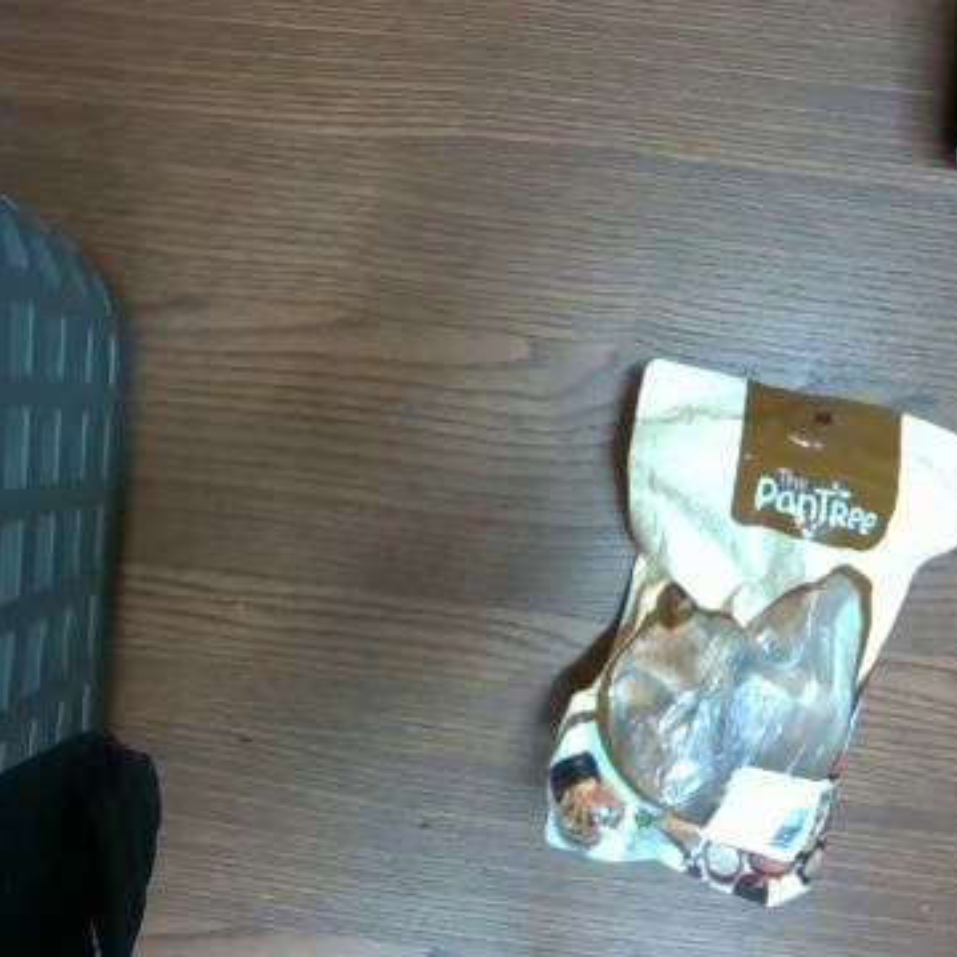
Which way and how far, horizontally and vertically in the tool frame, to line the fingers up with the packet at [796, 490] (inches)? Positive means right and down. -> +3.9, +3.4
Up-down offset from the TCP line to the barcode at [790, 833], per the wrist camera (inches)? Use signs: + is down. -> +9.0
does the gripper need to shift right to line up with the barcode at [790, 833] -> yep
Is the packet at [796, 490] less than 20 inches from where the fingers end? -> yep
